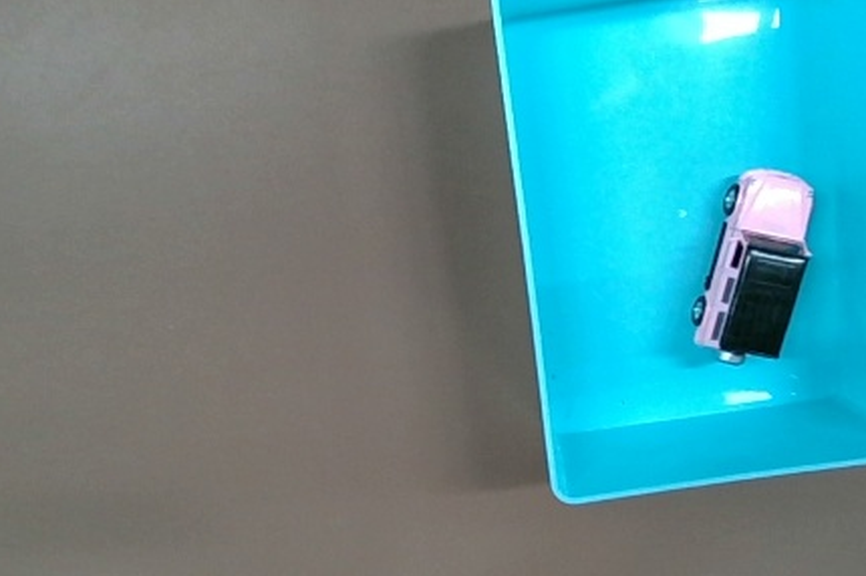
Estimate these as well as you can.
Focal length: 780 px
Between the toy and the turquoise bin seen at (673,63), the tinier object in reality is the toy.
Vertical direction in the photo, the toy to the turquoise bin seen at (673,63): up.
